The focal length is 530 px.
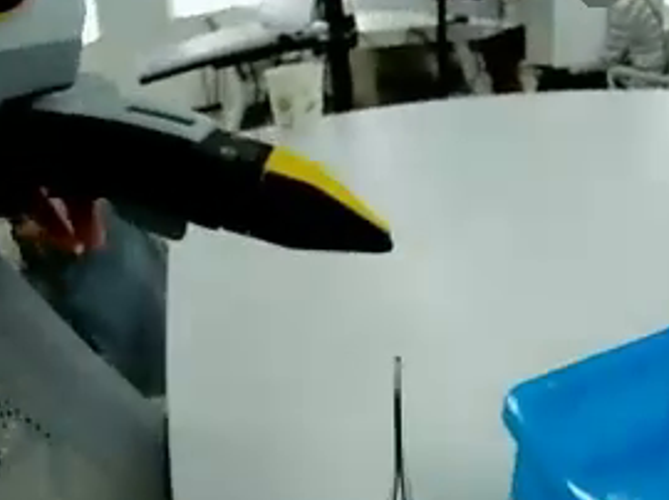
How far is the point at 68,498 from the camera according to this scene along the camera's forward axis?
0.534 feet

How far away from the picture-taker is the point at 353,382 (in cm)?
24.3

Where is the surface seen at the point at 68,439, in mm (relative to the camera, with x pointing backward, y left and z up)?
(-180, 108, -72)

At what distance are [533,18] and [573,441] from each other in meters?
4.506

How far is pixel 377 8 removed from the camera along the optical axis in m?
3.845

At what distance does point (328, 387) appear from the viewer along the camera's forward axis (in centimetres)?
24.1

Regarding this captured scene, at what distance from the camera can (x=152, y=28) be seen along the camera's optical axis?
11.697ft

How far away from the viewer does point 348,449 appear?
207mm

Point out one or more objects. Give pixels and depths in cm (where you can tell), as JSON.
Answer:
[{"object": "white table", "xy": [588, 224], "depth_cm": 35.7}, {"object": "tweezers", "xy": [395, 469]}]

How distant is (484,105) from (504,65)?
6.387 ft

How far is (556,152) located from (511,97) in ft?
0.855

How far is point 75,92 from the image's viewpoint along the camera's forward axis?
161mm

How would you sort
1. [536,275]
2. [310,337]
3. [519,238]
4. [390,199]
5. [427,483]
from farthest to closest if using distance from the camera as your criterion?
[390,199] > [519,238] > [536,275] > [310,337] > [427,483]

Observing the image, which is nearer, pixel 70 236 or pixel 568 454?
pixel 568 454

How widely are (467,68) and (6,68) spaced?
7.562 feet

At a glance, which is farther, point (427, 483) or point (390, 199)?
point (390, 199)

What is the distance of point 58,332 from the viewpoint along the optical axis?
203 millimetres

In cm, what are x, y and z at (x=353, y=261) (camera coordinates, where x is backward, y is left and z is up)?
(-34.5, -1.2, -0.7)
